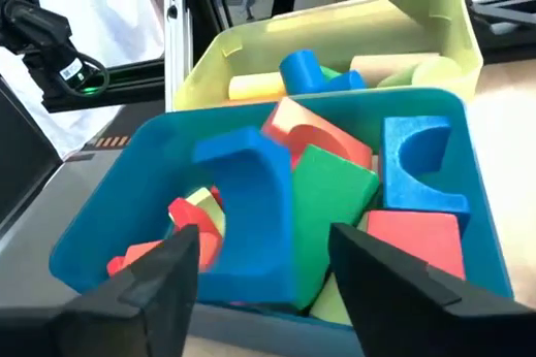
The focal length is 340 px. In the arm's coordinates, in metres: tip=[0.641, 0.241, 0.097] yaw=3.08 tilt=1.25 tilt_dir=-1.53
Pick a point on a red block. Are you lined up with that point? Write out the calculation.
Red block: pixel (421, 232)
Where the gripper would land if lowered straight down: (271, 273)
Error right in the picture ≈ 0.054 m
Error up in the picture ≈ 0.007 m
Picture right, in the arm's axes = (cos(yaw), sin(yaw)) = (cos(3.08), sin(3.08)) = (-0.998, 0.062)
Picture up, in the arm's axes = (-sin(yaw), cos(yaw)) = (-0.062, -0.998)
Move = error right × picture right + error up × picture up = 0.054 × (-0.998, 0.062) + 0.007 × (-0.062, -0.998) = (-0.054, -0.004) m
Target = tip + move = (0.641, 0.241) + (-0.054, -0.004) = (0.587, 0.237) m
Length of the move = √((-0.054)² + (-0.004)²) = 0.054 m
Lined up (within 0.02 m)? 0.054 ≥ 0.02, so no
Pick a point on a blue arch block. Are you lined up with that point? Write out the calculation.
Blue arch block: pixel (414, 135)
Where the gripper would land if lowered straight down: (271, 273)
Error right in the picture ≈ 0.073 m
Error up in the picture ≈ 0.061 m
Picture right, in the arm's axes = (cos(yaw), sin(yaw)) = (cos(3.08), sin(3.08)) = (-0.998, 0.062)
Picture up, in the arm's axes = (-sin(yaw), cos(yaw)) = (-0.062, -0.998)
Move = error right × picture right + error up × picture up = 0.073 × (-0.998, 0.062) + 0.061 × (-0.062, -0.998) = (-0.077, -0.056) m
Target = tip + move = (0.641, 0.241) + (-0.077, -0.056) = (0.564, 0.185) m
Length of the move = √((-0.077)² + (-0.056)²) = 0.095 m
Lined up (within 0.02 m)? 0.095 ≥ 0.02, so no
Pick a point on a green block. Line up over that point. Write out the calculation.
Green block: pixel (335, 186)
Where the gripper would land if lowered straight down: (271, 273)
Error right in the picture ≈ 0.031 m
Error up in the picture ≈ 0.033 m
Picture right, in the arm's axes = (cos(yaw), sin(yaw)) = (cos(3.08), sin(3.08)) = (-0.998, 0.062)
Picture up, in the arm's axes = (-sin(yaw), cos(yaw)) = (-0.062, -0.998)
Move = error right × picture right + error up × picture up = 0.031 × (-0.998, 0.062) + 0.033 × (-0.062, -0.998) = (-0.033, -0.031) m
Target = tip + move = (0.641, 0.241) + (-0.033, -0.031) = (0.608, 0.210) m
Length of the move = √((-0.033)² + (-0.031)²) = 0.045 m
Lined up before moving (within 0.02 m)? 0.045 ≥ 0.02, so no
